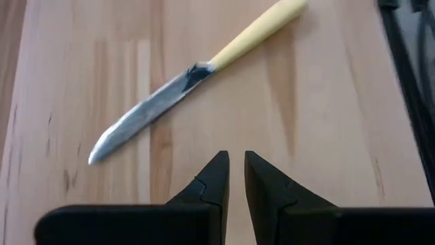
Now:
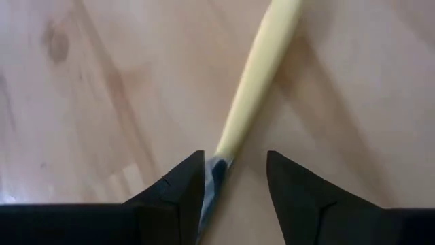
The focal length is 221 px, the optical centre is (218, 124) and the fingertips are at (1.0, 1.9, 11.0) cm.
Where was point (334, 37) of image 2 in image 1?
[307, 41]
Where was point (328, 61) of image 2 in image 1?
[298, 51]
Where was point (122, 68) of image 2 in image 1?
out of view
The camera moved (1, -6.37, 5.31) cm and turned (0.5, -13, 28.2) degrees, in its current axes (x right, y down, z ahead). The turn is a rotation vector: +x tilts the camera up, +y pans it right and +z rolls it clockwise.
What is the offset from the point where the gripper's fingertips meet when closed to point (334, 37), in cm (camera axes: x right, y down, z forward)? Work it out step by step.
Same point in image 1: (307, 41)
Lens distortion: small
Corrected for the turn = (307, 41) rotated by (-0.5, 13, -28.2) degrees = (312, -13)
Disparity in y = -13 − 37 = -50 px
Pixels from centre = -13 − 124 = -137 px
Depth = (focal length × move down − pixels from centre × move ahead) ÷ disparity = (221 × (-6.37) − (-137) × 5.31) ÷ (-50) = (-1407.77 − (-727.47)) ÷ (-50) = -680.3 ÷ (-50) = 13.6 cm
Right of the camera = (x − centre x) × depth ÷ focal length = (334 − 218) × 13.6 ÷ 221 = 7.1 cm
Down from the camera = (y − centre y) × depth ÷ focal length = (37 − 124) × 13.6 ÷ 221 = -5.4 cm
From the fingertips = (right, down, depth) − fingertips = (7.1, -5.4, 13.6) − (1.0, 1.9, 11.0) = (6.1, -7.3, 2.6) cm
Between the fingers? no
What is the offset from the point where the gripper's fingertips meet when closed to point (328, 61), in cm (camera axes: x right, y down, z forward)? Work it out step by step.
Same point in image 1: (298, 51)
Lens distortion: small
Corrected for the turn = (298, 51) rotated by (-0.5, 13, -28.2) degrees = (308, 2)
Disparity in y = 2 − 61 = -59 px
Pixels from centre = 2 − 124 = -122 px
Depth = (focal length × move down − pixels from centre × move ahead) ÷ disparity = (221 × (-6.37) − (-122) × 5.31) ÷ (-59) = (-1407.77 − (-647.82)) ÷ (-59) = -759.95 ÷ (-59) = 12.9 cm
Right of the camera = (x − centre x) × depth ÷ focal length = (328 − 218) × 12.9 ÷ 221 = 6.4 cm
Down from the camera = (y − centre y) × depth ÷ focal length = (61 − 124) × 12.9 ÷ 221 = -3.7 cm
From the fingertips = (right, down, depth) − fingertips = (6.4, -3.7, 12.9) − (1.0, 1.9, 11.0) = (5.4, -5.6, 1.9) cm
Between the fingers? no
